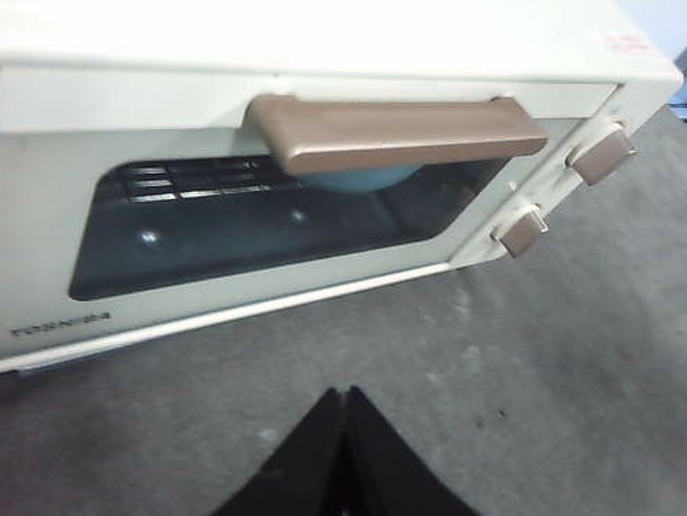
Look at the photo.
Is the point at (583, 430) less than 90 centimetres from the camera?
Yes
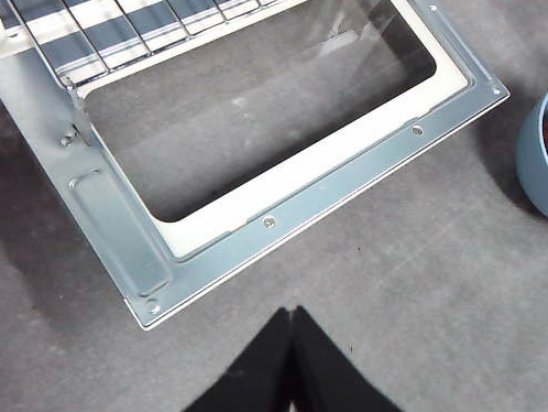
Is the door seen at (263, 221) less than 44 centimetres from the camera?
Yes
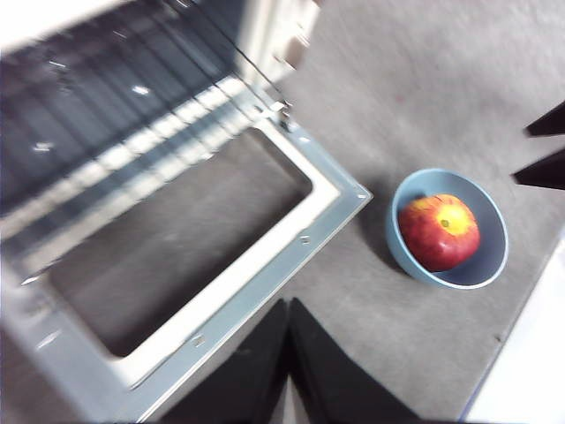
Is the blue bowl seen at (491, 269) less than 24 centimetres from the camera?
No
